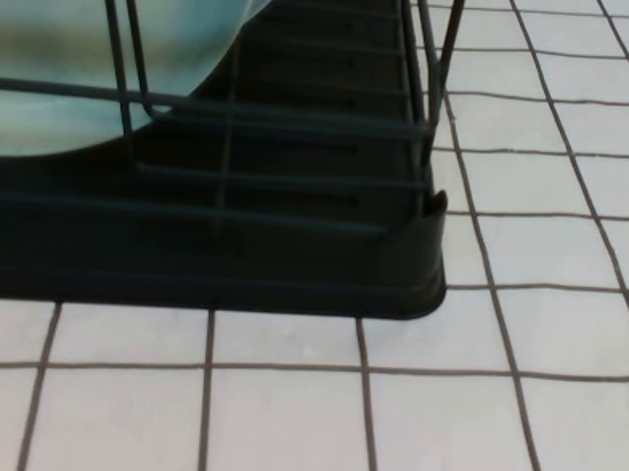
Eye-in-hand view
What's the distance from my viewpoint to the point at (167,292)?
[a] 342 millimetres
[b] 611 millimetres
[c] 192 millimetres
[a] 342 millimetres
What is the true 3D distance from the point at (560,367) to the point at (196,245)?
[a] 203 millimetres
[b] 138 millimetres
[b] 138 millimetres
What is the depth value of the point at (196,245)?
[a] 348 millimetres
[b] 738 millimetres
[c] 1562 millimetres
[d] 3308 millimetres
[a] 348 millimetres
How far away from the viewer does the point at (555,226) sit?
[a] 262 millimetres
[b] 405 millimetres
[b] 405 millimetres
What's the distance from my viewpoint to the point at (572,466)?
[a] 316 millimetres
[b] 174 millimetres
[a] 316 millimetres
